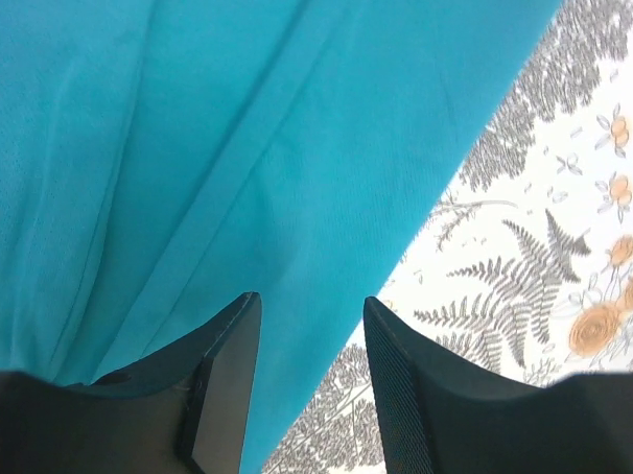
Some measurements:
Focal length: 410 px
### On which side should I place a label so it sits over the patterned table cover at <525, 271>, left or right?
right

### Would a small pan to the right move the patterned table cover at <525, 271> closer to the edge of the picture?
no

